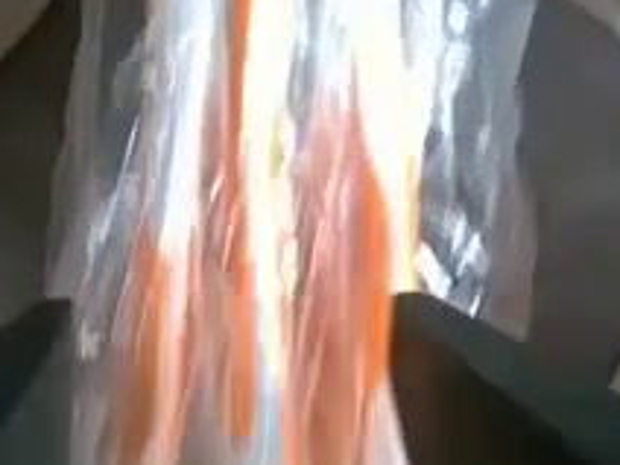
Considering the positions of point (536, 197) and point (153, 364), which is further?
point (536, 197)

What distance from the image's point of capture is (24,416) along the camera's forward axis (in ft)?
0.25

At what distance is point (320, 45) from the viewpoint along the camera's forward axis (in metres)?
0.12

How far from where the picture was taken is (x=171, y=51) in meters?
0.12

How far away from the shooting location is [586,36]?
0.19 metres

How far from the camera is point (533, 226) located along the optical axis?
0.18 m

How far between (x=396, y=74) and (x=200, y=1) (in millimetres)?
26

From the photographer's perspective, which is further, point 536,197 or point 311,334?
point 536,197

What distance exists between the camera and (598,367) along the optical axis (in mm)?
178

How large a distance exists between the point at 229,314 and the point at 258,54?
0.03m

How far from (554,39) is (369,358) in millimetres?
98

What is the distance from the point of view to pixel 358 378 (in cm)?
11.3

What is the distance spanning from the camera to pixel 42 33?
167 millimetres

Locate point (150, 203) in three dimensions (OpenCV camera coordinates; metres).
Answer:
(-0.020, -0.004, 0.114)

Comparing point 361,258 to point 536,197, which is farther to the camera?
point 536,197

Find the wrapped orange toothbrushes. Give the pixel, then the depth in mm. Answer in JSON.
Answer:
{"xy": [200, 431], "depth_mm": 110}

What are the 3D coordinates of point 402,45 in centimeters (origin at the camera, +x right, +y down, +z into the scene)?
(1.1, -2.3, 11.8)

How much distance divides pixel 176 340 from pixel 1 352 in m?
0.03
